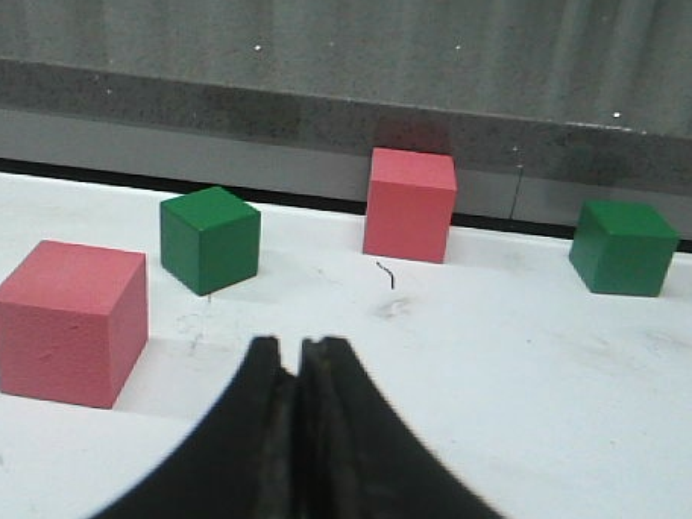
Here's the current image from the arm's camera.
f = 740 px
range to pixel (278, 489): 7.9 cm
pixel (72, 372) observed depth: 37.0 cm
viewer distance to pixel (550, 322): 49.5 cm
